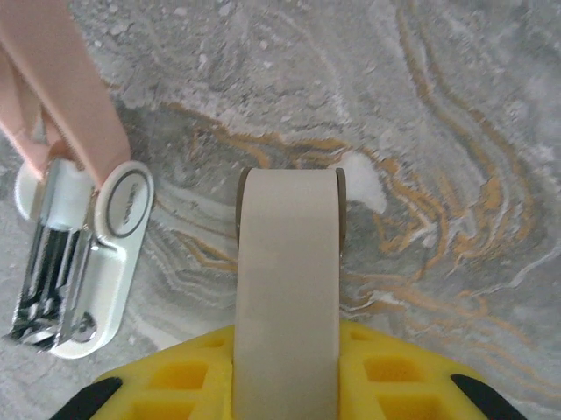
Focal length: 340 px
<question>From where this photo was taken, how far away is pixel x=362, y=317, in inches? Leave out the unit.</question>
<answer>4.2</answer>
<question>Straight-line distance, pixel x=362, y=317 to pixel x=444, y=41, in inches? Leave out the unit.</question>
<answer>3.5</answer>
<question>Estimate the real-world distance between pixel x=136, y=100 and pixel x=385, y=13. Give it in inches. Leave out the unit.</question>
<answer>3.4</answer>
